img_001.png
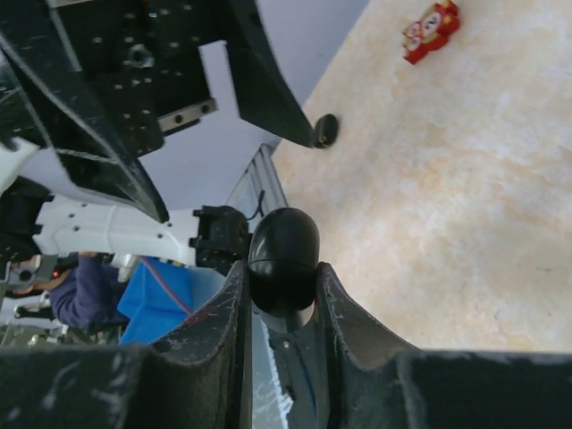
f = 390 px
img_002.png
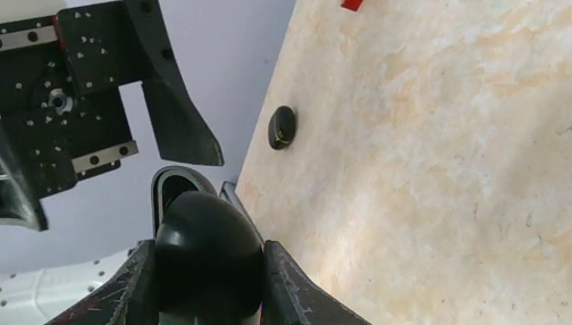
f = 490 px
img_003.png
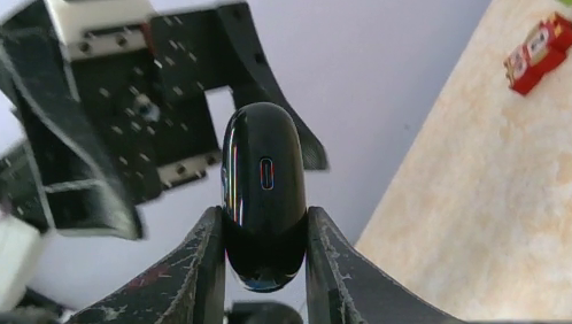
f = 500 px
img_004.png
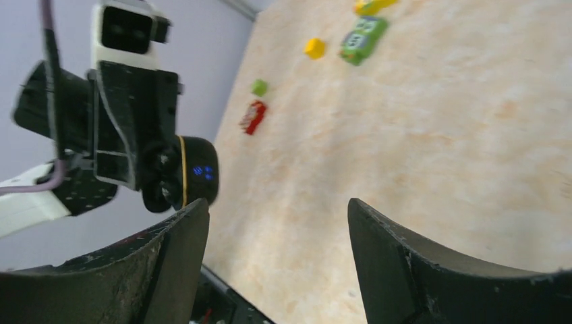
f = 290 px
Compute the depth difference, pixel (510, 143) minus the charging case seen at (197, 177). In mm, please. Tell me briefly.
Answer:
About 43mm further away.
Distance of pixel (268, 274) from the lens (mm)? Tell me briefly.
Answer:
Roughly 434mm from the viewpoint.
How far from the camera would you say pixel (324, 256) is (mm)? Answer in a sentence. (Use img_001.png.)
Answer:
It's roughly 533mm from the lens.
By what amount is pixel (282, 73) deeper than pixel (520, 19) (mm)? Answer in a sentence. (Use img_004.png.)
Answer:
I'd say 351mm.
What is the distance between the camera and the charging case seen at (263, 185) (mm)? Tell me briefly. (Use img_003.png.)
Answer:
Depth: 129mm.
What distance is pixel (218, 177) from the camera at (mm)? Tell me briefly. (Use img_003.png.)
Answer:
745mm.
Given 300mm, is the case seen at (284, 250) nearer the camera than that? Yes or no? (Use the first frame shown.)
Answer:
Yes.
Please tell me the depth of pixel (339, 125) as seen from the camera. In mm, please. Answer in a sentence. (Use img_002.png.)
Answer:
It's 512mm away.
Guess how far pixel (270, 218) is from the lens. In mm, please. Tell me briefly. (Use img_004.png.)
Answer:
476mm, roughly.
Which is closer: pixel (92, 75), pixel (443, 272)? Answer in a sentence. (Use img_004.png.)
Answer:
Pixel (443, 272) is the nearer one.
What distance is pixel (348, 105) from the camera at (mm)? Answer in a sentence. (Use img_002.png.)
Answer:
That's 505mm.
